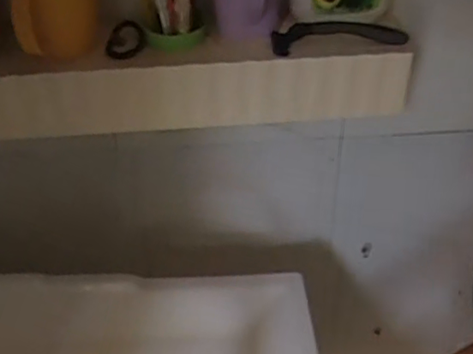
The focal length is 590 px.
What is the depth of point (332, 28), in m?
0.585
